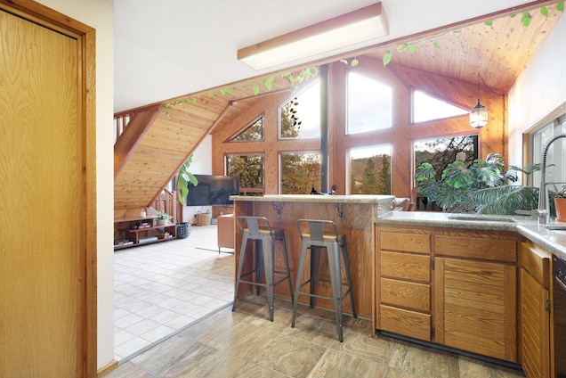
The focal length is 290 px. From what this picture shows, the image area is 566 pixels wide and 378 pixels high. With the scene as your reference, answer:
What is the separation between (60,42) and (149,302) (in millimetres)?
2435

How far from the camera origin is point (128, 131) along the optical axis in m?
4.38

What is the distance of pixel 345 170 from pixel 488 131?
9.97 ft

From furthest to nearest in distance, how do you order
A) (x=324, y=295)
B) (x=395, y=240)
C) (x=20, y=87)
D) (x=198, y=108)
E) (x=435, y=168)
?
(x=435, y=168), (x=198, y=108), (x=324, y=295), (x=395, y=240), (x=20, y=87)

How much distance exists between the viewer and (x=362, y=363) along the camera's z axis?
1933 mm

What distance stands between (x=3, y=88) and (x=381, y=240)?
7.93ft

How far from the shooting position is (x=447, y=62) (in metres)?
5.14

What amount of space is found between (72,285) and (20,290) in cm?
23

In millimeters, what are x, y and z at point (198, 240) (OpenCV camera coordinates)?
(-1927, 1174, 6647)

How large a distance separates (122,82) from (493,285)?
3759mm

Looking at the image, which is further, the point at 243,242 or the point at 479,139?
the point at 479,139

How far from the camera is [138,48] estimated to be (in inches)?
91.1

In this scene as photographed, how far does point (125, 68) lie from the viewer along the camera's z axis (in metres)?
2.71

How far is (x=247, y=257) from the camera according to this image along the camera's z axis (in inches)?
125

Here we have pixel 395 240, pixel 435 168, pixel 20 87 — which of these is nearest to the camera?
pixel 20 87

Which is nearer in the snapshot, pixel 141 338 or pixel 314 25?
pixel 314 25

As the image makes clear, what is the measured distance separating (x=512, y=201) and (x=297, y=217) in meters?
1.84

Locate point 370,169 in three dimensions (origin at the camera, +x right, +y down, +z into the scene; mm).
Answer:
(2165, -472, 7157)

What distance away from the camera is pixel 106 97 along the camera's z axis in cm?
178

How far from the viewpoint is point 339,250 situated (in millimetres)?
2390

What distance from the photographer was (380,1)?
5.50ft

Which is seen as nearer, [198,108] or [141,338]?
[141,338]

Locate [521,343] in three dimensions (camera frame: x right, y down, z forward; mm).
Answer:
(1468, 952, 1785)
